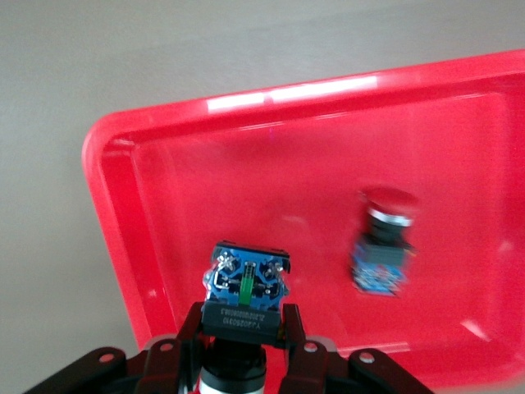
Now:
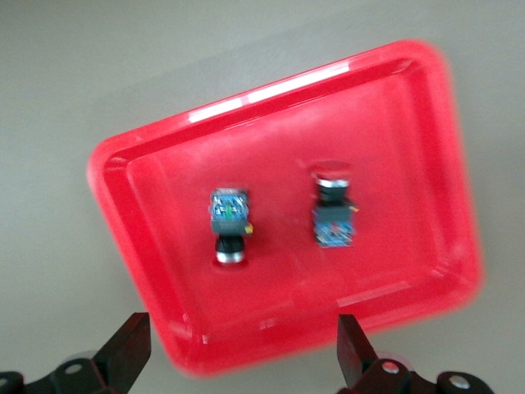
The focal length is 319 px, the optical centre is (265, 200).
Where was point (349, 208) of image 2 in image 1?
[404, 251]
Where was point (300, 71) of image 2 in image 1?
[376, 66]
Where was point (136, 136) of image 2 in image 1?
[150, 116]
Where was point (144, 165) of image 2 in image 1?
[156, 152]
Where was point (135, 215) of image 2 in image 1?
[135, 213]
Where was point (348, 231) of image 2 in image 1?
[397, 279]
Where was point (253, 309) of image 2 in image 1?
hidden
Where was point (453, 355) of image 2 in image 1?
out of view
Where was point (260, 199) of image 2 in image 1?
[292, 217]
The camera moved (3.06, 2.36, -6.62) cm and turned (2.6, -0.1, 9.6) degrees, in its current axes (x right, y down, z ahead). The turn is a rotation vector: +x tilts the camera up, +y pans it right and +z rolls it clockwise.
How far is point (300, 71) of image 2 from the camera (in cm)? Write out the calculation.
Match in image 1: (376, 66)
Lens distortion: small
Without the rotation = (376, 66) rotated by (-2.6, 0.1, -9.6) degrees = (352, 66)
Parallax in x = 352 − 300 = 52 px
Pixels from centre = 352 − 265 = 87 px
Depth = (focal length × move right − pixels from centre × move ahead) / parallax = (319 × 3.06 − 87 × (-6.62)) / 52 = (976.14 − (-575.94)) / 52 = 1552.08 / 52 = 29.8 cm
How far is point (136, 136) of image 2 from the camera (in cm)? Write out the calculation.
Match in image 1: (150, 116)
Lens distortion: small
Without the rotation = (150, 116) rotated by (-2.6, 0.1, -9.6) degrees = (141, 151)
Parallax in y = 151 − 136 = 15 px
Pixels from centre = 151 − 200 = -49 px
Depth = (focal length × move down − pixels from centre × move ahead) / parallax = (319 × 2.36 − (-49) × (-6.62)) / 15 = (752.84 − 324.38) / 15 = 428.46 / 15 = 28.6 cm
